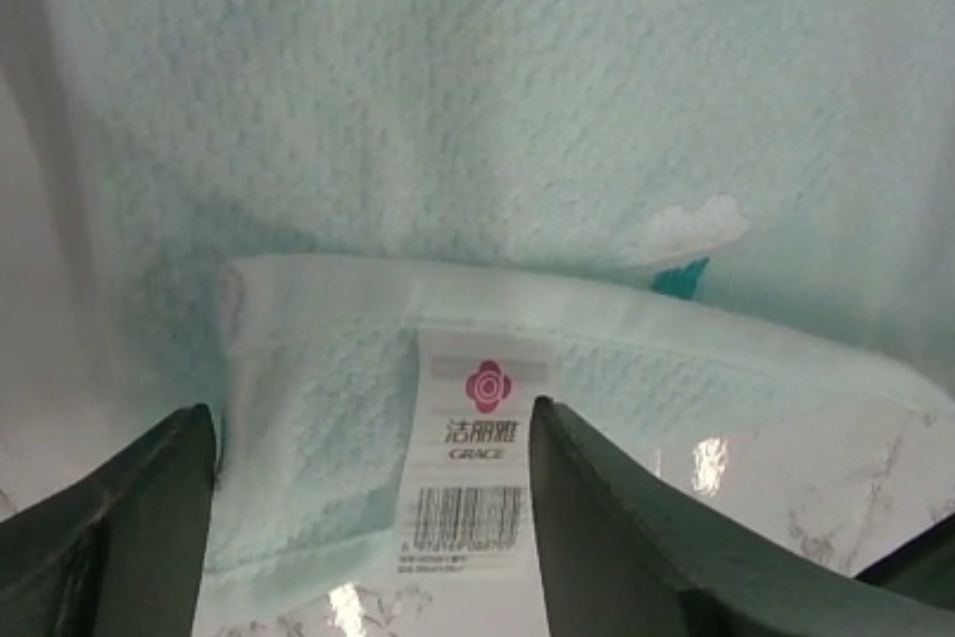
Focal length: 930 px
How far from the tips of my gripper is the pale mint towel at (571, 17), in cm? 8.1 cm
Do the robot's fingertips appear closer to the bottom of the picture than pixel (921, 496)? no
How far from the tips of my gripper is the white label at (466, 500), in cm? 4.3 cm
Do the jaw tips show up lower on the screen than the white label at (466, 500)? no
